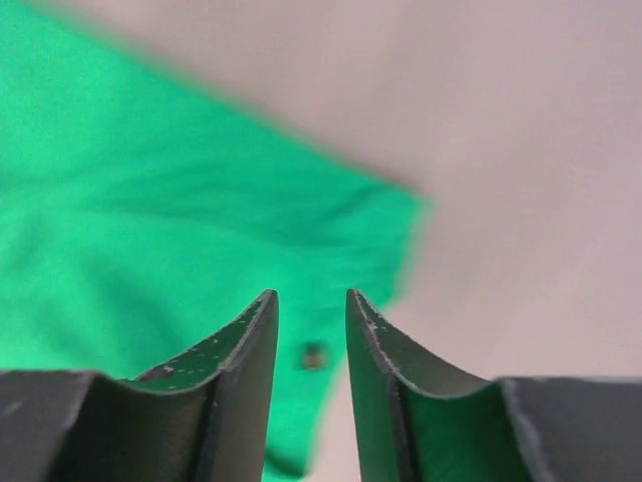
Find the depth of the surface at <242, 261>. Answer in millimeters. Depth: 230 mm.
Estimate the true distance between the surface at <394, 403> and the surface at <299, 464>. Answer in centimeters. Close to 23.8 cm.
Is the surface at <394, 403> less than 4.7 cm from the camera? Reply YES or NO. NO.
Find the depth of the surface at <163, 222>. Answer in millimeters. Looks like 219 mm.
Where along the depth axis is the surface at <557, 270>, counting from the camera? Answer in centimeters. Somewhere near 27.1 cm.
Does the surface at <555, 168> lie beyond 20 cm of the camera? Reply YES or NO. YES.
